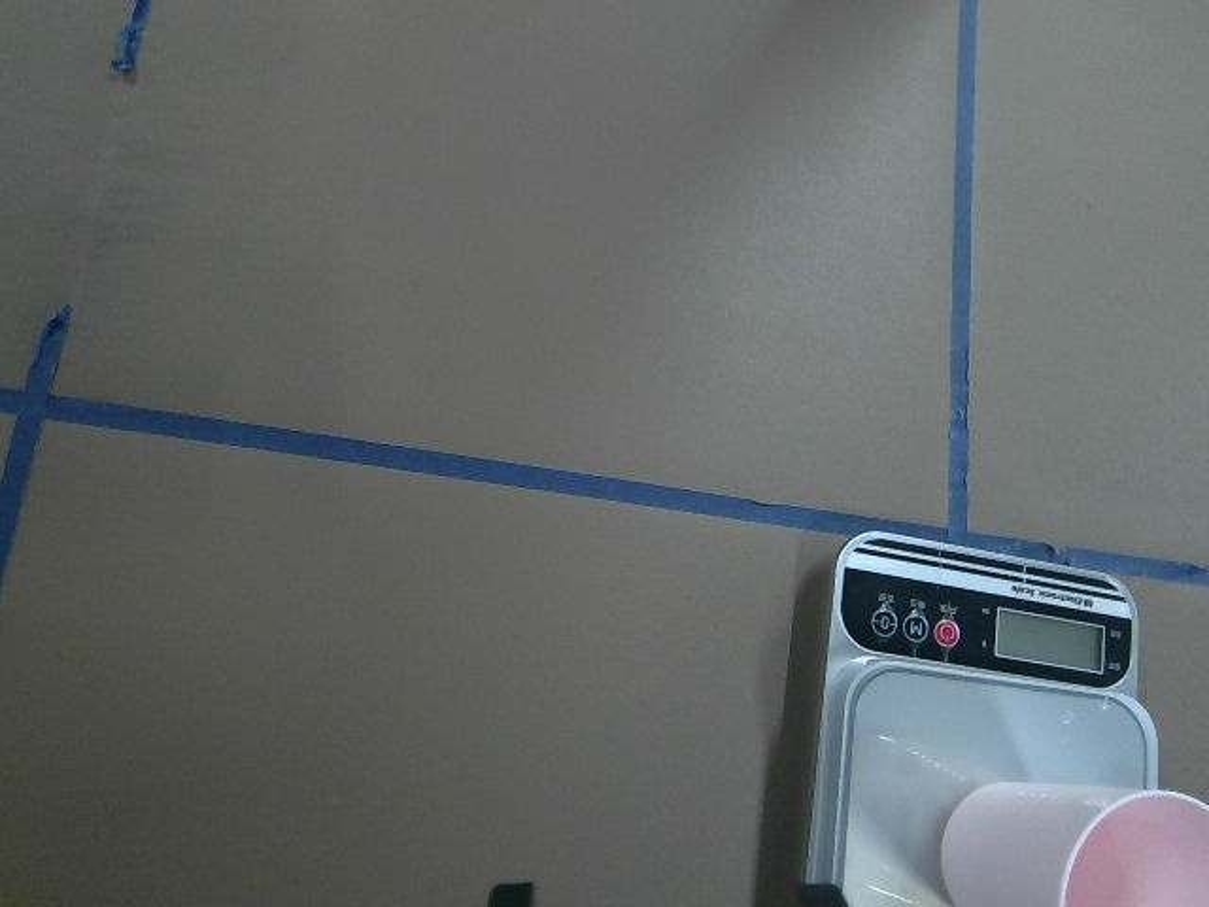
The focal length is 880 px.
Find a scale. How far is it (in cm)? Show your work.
Position in the image: (979, 669)
Edge pixels: (821, 715), (1156, 746)
Apparent size = sqrt((1156 - 821)**2 + (746 - 715)**2) = 336 px
Physical size ~ 14.7 cm
Distance from the camera = focal length * physical size / apparent size = 880 * 14.7 / 336 = 38.5 cm
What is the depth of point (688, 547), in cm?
38.7
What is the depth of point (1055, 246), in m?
0.45
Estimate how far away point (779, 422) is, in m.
0.41
